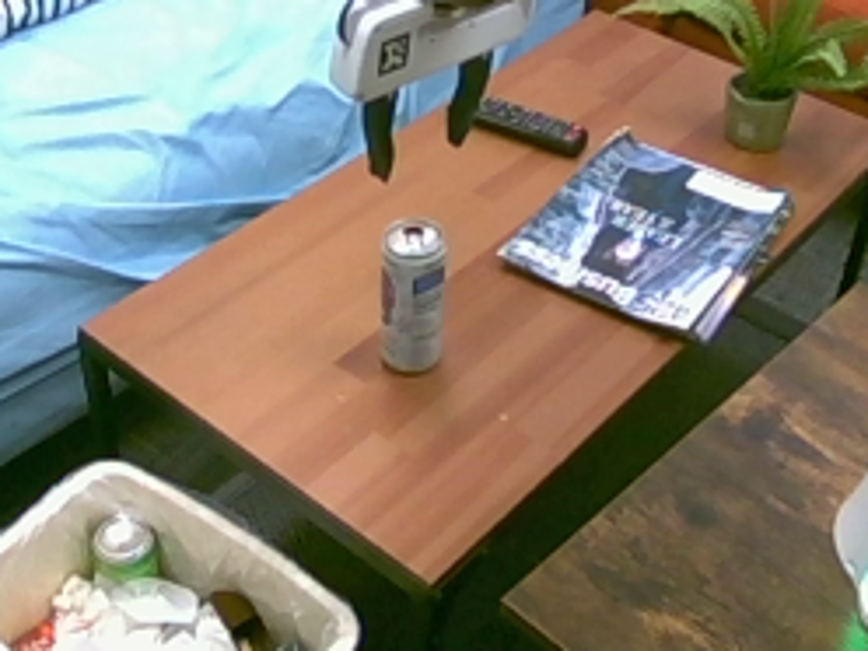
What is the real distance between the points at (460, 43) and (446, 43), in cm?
1.7
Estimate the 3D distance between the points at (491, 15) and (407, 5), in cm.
10.3
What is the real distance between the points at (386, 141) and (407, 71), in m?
0.068
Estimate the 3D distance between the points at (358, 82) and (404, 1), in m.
0.070
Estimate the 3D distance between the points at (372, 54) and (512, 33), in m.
0.163
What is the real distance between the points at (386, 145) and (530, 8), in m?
0.167
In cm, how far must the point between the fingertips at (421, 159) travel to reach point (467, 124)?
4.9
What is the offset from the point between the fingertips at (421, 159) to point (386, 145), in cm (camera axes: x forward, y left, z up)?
-6.0, 3.1, 1.1
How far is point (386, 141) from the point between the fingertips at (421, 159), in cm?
7.2
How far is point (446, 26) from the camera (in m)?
1.099
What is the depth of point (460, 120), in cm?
119.6
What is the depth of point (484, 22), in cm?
112.7
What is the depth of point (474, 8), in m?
0.928
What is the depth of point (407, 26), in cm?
106.3
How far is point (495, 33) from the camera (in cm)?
114.3
